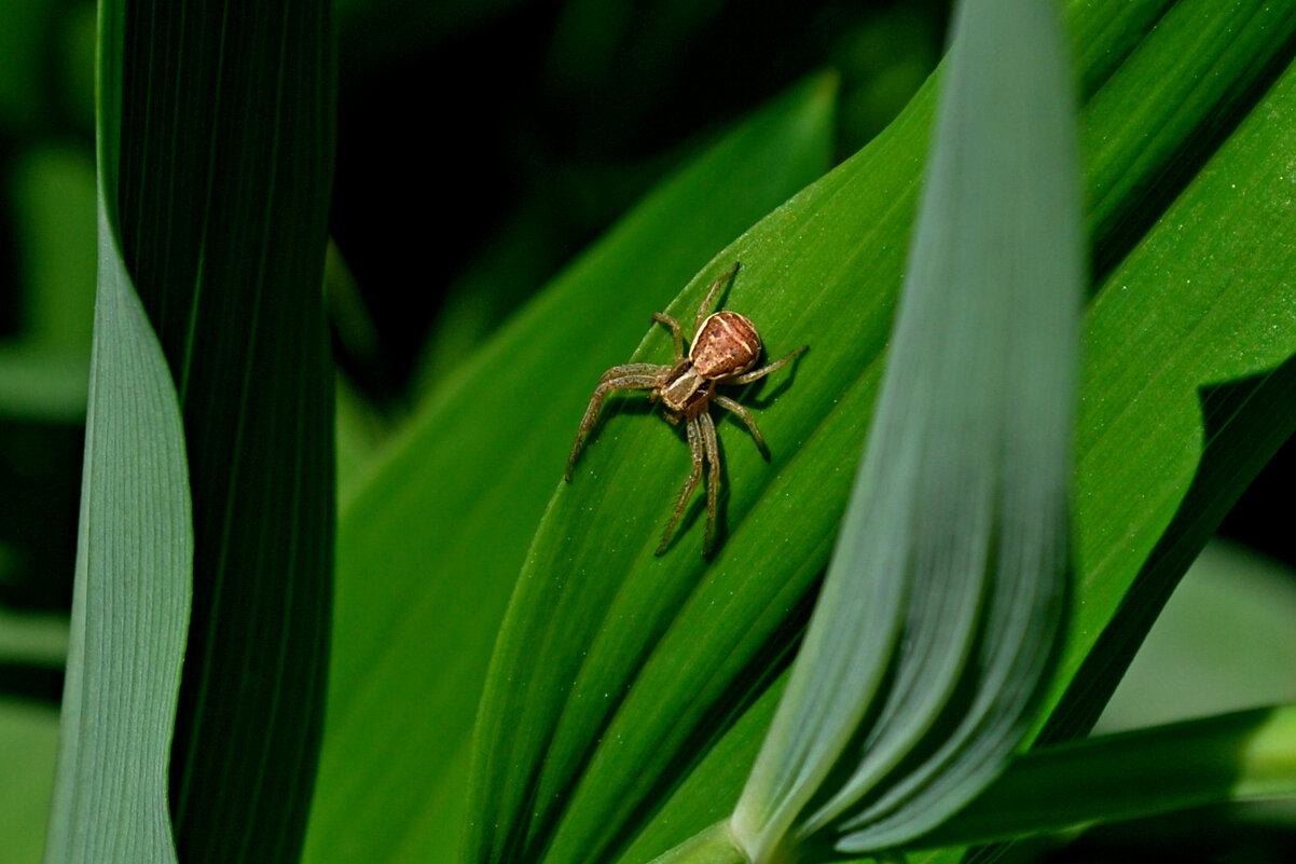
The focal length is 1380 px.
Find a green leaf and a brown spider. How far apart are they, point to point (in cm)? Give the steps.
Green leaf: pixel (123, 595), depth ≈ 5.8 cm
Brown spider: pixel (692, 392), depth ≈ 7.8 cm
Offset across the image ≈ 2.6 cm
Depth offset = 7.8 - 5.8 = 2.0 cm
Total distance = √(offset across the image² + depth offset²) = √(2.6² + 2.0²) = 3.3 cm
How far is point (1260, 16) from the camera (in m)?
0.060
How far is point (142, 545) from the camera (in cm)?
5.9
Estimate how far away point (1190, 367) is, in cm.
6.1
